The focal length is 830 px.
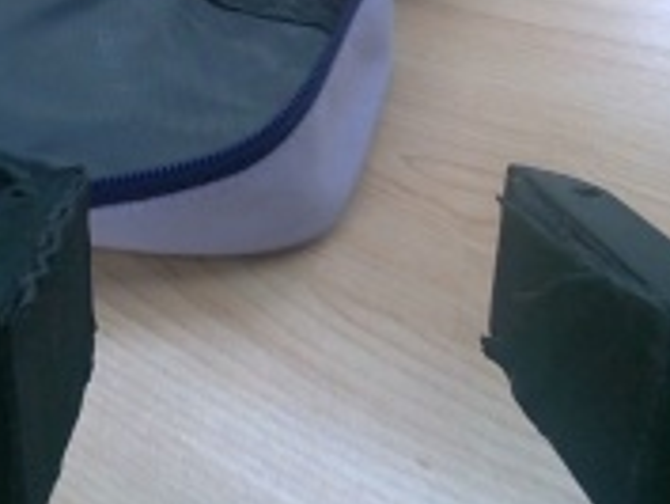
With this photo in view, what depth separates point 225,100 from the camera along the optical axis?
228mm

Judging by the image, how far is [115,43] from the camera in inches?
9.56

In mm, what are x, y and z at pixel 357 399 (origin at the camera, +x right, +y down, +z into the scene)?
(4, 33, 192)

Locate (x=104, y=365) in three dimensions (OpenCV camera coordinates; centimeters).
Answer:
(-5.5, 2.7, 19.4)

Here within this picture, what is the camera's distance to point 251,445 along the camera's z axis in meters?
0.185

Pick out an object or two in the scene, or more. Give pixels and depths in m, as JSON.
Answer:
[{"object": "pouch", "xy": [266, 206], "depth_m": 0.192}]

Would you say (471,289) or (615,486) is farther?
(471,289)

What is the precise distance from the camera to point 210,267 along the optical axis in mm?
210

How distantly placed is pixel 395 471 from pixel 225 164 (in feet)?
0.245

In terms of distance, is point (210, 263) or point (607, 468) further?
point (210, 263)

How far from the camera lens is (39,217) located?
0.277 feet

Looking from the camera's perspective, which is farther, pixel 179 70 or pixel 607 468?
pixel 179 70

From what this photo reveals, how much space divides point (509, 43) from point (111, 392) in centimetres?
15.4

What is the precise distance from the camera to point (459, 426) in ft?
0.619

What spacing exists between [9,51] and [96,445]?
0.129 metres

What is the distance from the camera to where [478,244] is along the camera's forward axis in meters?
0.214

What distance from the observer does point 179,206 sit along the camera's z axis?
182mm

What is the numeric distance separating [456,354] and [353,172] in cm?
5.2
